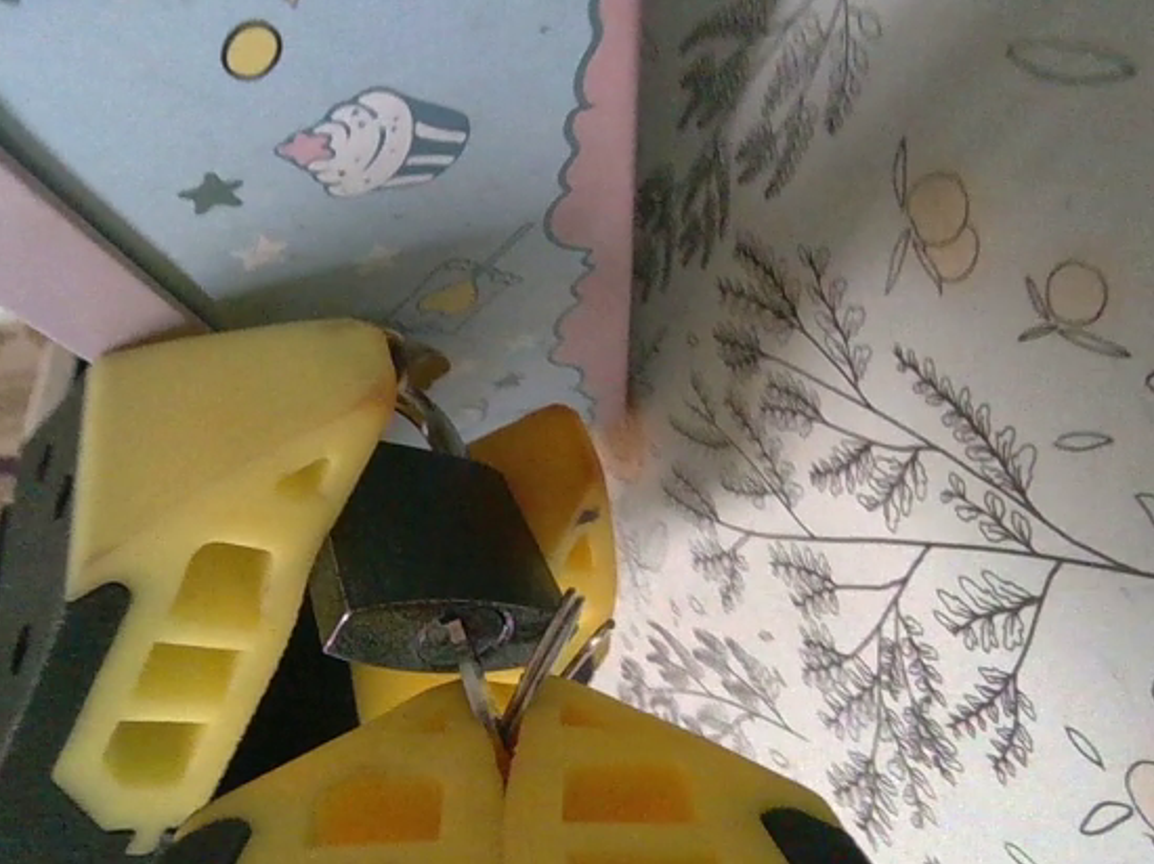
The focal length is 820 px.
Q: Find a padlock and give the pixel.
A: (435,558)
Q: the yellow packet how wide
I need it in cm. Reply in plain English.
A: No yellow packet in view, so I can't say.
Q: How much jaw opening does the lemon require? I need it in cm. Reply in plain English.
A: I'd need a view that shows the lemon, and this one doesn't.
